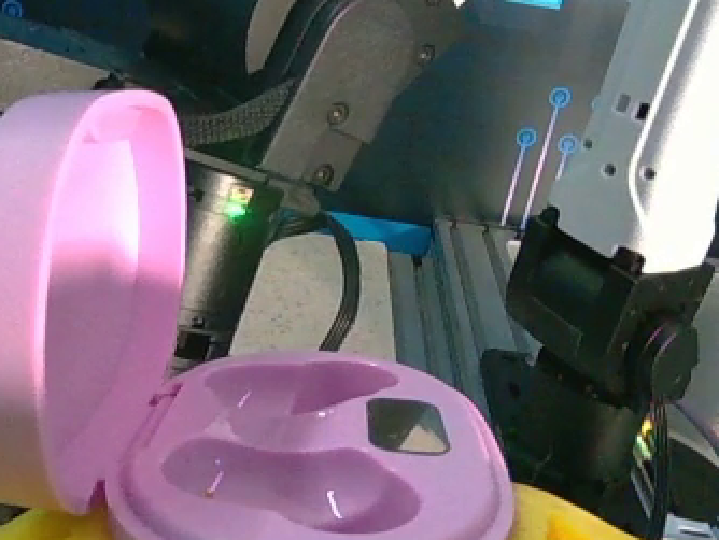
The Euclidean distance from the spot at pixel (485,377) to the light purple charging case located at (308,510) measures 18.7 inches.
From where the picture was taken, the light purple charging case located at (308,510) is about 3.2 inches away.
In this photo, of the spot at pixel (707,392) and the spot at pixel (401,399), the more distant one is the spot at pixel (707,392).
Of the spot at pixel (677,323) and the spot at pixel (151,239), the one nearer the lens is the spot at pixel (151,239).
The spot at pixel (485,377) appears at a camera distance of 21.4 inches.
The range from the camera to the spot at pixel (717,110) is 14.3 inches.
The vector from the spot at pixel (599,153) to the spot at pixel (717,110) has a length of 2.1 inches.
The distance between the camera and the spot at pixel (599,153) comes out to 15.4 inches.
